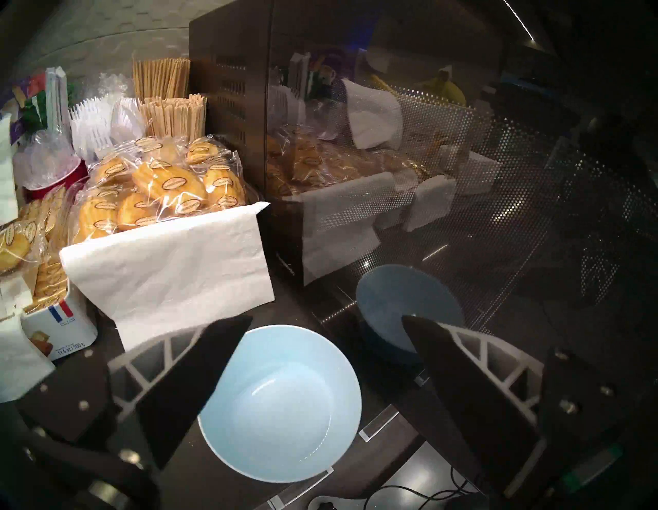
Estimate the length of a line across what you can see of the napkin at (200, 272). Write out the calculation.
Real size ≈ 16.3 cm
Edge pixels: (90, 300), (264, 256)
Size in pixels = √((264 − 90)² + (300 − 256)²) = 179 px
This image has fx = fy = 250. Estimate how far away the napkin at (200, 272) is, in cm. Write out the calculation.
Distance = focal length × real size / size in pixels = 250 × 16.3 / 179 = 22.8 cm
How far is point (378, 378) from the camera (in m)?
0.231
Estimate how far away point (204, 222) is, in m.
0.211
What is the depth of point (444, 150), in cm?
13.0
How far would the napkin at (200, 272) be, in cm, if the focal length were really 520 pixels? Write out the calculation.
Distance = focal length × real size / size in pixels = 520 × 16.3 / 179 = 47.4 cm
